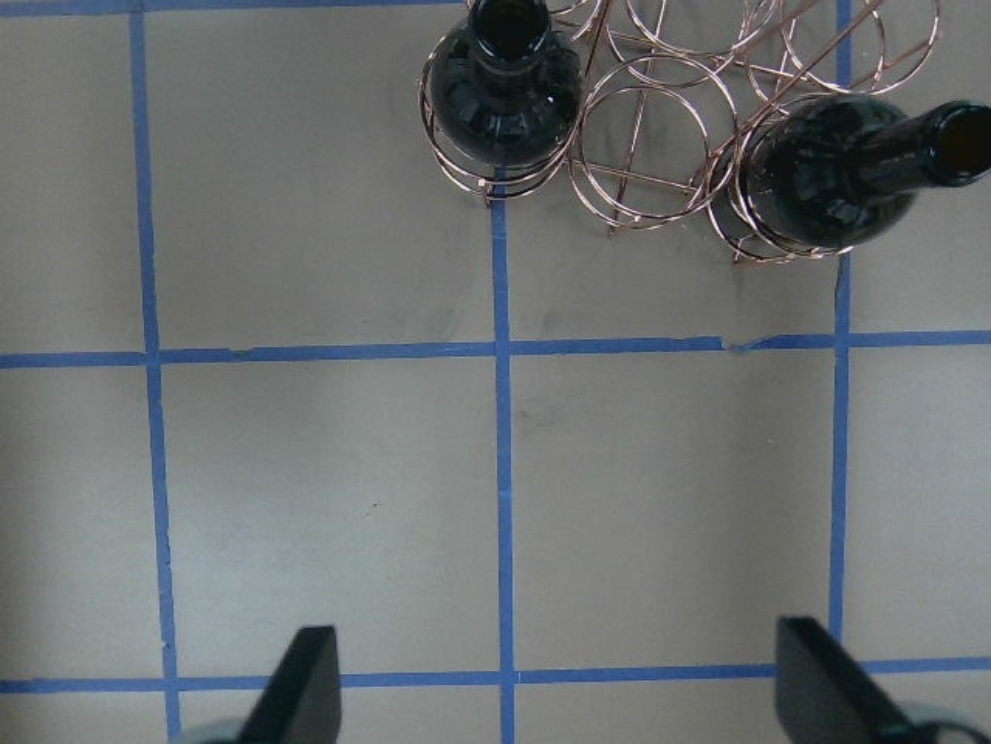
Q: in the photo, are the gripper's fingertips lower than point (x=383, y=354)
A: Yes.
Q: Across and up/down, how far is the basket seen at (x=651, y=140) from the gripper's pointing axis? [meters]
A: Right 0.090 meters, up 0.184 meters.
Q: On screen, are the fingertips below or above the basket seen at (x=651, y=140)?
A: Below.
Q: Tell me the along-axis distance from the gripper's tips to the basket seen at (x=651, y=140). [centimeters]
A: About 34.3 centimeters.
